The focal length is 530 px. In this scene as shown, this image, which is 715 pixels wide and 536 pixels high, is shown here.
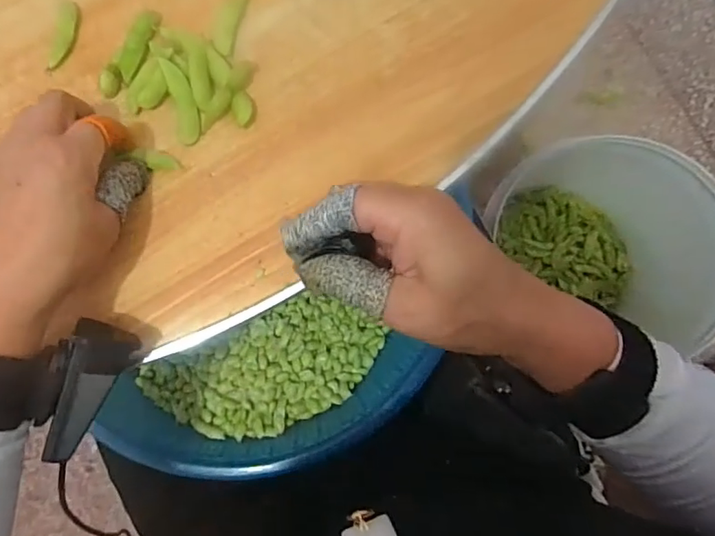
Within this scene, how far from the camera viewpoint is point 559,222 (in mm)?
945

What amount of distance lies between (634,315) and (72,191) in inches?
37.21

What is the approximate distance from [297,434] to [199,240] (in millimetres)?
238

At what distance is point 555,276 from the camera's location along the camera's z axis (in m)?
0.931

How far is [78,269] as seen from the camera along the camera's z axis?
0.253 metres

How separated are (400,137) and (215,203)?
0.388ft

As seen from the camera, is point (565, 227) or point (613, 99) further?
point (613, 99)

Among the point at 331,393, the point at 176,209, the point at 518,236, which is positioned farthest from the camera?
the point at 518,236

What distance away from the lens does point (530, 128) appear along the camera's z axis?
1.150 metres

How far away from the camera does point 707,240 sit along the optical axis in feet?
2.609

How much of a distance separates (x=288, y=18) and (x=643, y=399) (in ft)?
0.942

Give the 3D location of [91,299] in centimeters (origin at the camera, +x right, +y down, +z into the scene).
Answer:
(-16.3, 2.0, 30.6)

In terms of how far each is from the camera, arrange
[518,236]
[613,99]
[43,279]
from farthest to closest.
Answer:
[613,99]
[518,236]
[43,279]

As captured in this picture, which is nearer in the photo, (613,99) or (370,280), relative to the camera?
(370,280)

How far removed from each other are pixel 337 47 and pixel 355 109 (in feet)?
0.141

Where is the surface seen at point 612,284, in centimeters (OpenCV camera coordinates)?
(42.3, 2.6, 95.9)

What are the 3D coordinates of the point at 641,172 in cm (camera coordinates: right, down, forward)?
(42.5, -14.6, 87.0)

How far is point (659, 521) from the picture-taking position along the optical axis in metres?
0.293

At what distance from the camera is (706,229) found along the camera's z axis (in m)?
0.791

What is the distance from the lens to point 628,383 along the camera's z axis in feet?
0.873

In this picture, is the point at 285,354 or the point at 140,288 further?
the point at 285,354

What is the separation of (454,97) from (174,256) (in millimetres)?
195

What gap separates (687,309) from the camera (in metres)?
0.862
